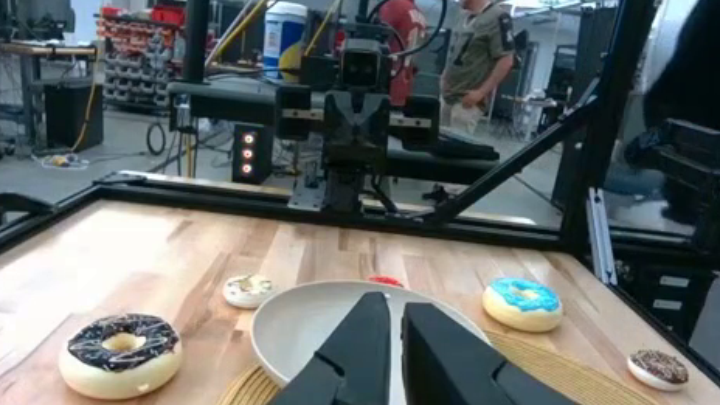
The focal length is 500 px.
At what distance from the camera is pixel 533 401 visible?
0.204 feet

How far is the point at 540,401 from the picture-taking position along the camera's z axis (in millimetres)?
62

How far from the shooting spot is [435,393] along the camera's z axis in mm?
76

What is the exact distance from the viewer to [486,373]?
0.232 ft

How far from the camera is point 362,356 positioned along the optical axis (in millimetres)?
74
